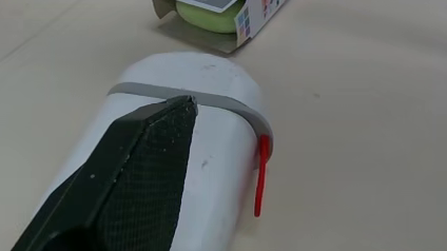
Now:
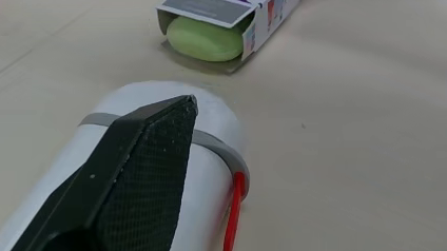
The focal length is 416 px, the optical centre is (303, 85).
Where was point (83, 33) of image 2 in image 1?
[92, 10]
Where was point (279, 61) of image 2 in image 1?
[288, 34]
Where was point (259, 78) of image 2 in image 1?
[270, 50]
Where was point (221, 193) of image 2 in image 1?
[247, 155]
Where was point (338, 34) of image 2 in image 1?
[343, 7]
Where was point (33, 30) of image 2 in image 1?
[41, 8]
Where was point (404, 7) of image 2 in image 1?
out of view
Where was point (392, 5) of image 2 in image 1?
out of view
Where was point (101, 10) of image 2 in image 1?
out of view
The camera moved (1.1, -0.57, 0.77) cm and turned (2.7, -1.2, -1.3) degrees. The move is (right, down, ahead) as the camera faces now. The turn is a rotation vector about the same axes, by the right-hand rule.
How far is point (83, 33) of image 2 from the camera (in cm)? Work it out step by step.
Same point in image 1: (92, 10)
Lens distortion: small
With the camera's turn undone = (92, 10) rotated by (-2.7, 1.2, 1.3) degrees = (106, 26)
Shift in x = 106 - 83 = 23 px
Pixels from centre = 106 - 303 = -197 px
Depth = (focal length * move right - pixels from centre * move ahead) / shift = (416 * 1.1 - (-197) * 0.77) / 23 = (457.6 - (-151.69)) / 23 = 609.29 / 23 = 26.5 cm
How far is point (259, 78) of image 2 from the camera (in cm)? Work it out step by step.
Same point in image 1: (270, 50)
Lens distortion: small
With the camera's turn undone = (270, 50) rotated by (-2.7, 1.2, 1.3) degrees = (279, 69)
Shift in x = 279 - 259 = 20 px
Pixels from centre = 279 - 303 = -24 px
Depth = (focal length * move right - pixels from centre * move ahead) / shift = (416 * 1.1 - (-24) * 0.77) / 20 = (457.6 - (-18.48)) / 20 = 476.08 / 20 = 23.8 cm
